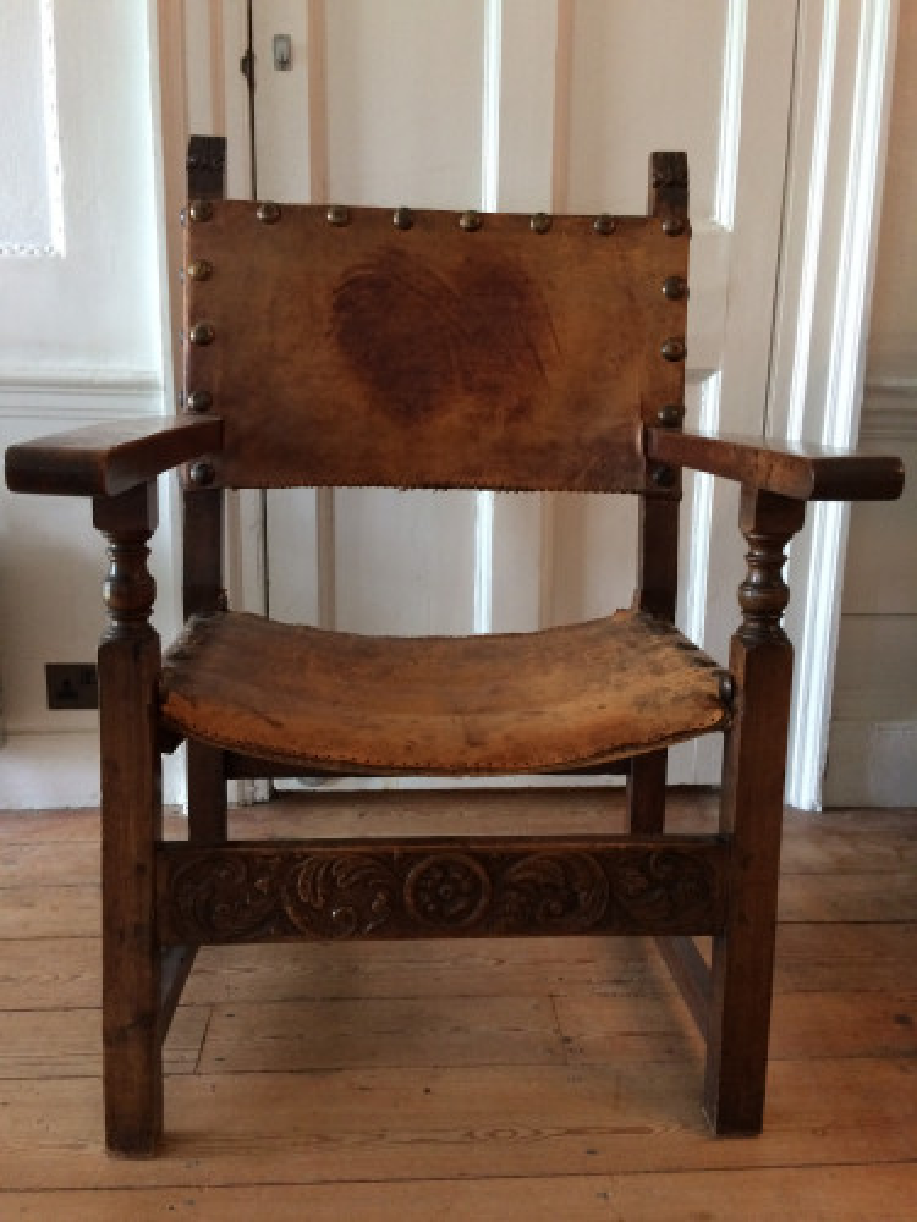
<question>What's the z-distance of the turned wooden leg at (128,827) from the camera? Answer in a sentence.</question>
<answer>The turned wooden leg at (128,827) appears at a camera distance of 5.1 feet.</answer>
<question>Looking at this photo, what's the depth of the armrest support post at (128,560)? Answer in a sentence.</question>
<answer>The scene depth at the armrest support post at (128,560) is 5.0 feet.</answer>
<question>I want the one farther from the camera, the wooden armrest at (781,465) or the leather backrest at (434,348). Answer in a sentence.</question>
<answer>Of the wooden armrest at (781,465) and the leather backrest at (434,348), the more distant from the viewpoint is the leather backrest.</answer>
<question>What's the distance from my viewpoint to point (387,575)? Answer in a sentence.</question>
<answer>Relative to the camera, point (387,575) sits at a depth of 7.9 feet.</answer>
<question>Tell me the distance between the camera and point (404,915). Answer in a sentence.</question>
<answer>From the viewpoint of this photo, point (404,915) is 5.2 feet away.</answer>
<question>Work out how far point (372,563) is from the camera's viewpoint. Answer in a sentence.</question>
<answer>Along the camera's viewing axis, point (372,563) is 7.9 feet out.</answer>
<question>At what distance from the camera does point (685,915) appear? Answer in a sentence.</question>
<answer>Relative to the camera, point (685,915) sits at a depth of 5.3 feet.</answer>
